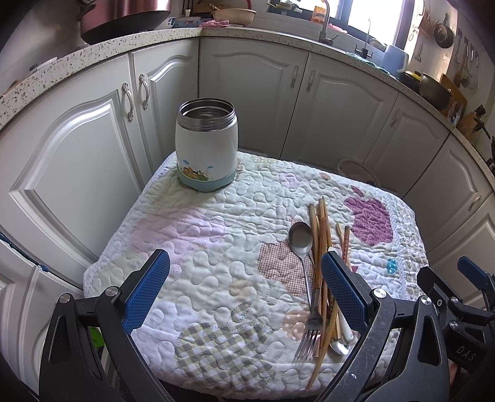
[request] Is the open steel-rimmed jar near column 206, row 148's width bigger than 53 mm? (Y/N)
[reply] Y
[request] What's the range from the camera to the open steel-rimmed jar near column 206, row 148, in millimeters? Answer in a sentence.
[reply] From where the picture was taken, the open steel-rimmed jar near column 206, row 148 is about 249 mm away.
